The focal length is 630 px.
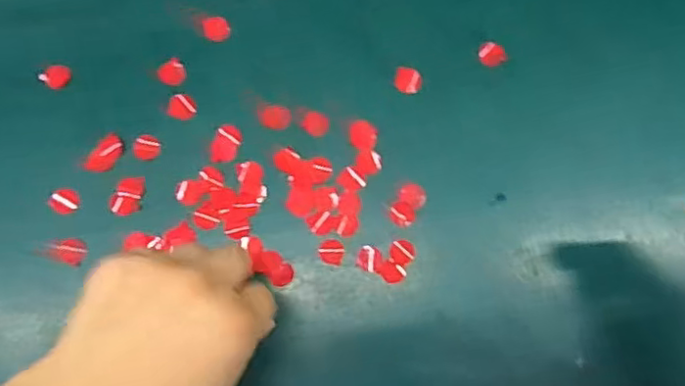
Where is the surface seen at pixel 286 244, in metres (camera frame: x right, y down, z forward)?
(-0.035, 0.032, 0.398)

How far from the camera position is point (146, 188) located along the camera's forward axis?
0.406 metres

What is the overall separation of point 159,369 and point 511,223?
9.23 inches

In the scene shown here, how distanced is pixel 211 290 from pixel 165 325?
0.081 feet

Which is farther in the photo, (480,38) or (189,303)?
(480,38)

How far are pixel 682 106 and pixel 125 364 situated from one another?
0.375 metres

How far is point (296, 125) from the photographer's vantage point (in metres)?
0.411

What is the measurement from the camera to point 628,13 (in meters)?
0.430

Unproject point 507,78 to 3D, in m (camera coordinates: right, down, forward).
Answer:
(0.109, -0.076, 0.420)

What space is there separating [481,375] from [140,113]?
0.273 m

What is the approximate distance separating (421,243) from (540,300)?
82 mm

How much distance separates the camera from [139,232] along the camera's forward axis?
0.399m

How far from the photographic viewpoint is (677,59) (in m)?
0.422

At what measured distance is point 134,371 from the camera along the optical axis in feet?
0.872

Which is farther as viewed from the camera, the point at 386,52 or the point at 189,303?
the point at 386,52

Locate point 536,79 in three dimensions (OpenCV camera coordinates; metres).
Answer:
(0.129, -0.075, 0.421)

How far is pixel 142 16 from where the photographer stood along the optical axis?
16.67 inches

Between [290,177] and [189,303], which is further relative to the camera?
[290,177]

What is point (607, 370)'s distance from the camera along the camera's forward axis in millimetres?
396

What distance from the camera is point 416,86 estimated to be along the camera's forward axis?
409 mm

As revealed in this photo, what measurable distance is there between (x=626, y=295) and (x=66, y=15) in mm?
438
